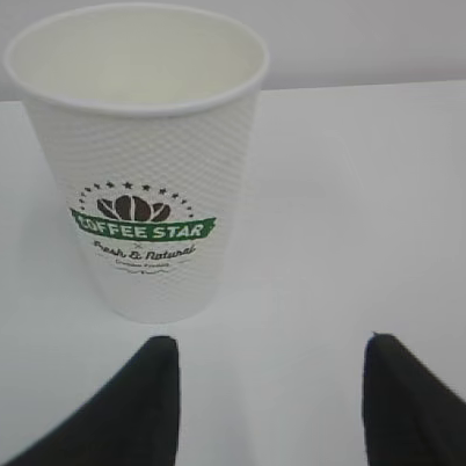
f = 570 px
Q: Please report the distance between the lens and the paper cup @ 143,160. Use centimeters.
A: around 18.6 centimeters
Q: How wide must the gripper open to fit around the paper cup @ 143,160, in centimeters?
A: around 7.6 centimeters
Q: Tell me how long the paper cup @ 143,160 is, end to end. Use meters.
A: around 0.115 meters
